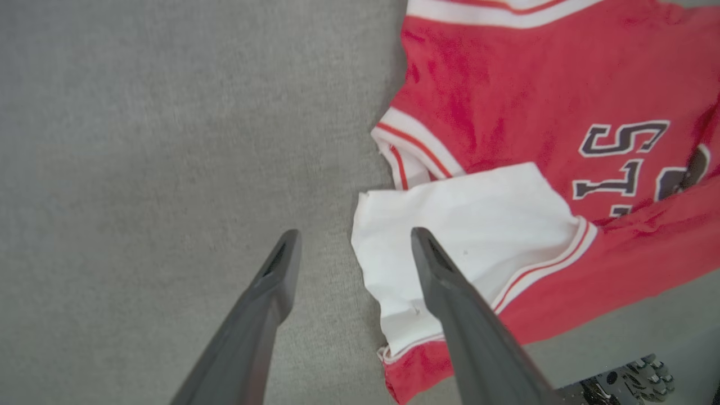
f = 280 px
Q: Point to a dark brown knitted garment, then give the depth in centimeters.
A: There isn't a dark brown knitted garment in this view.
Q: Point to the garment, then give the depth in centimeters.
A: (x=506, y=84), 16.7 cm
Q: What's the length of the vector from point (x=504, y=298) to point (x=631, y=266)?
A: 10.0 cm
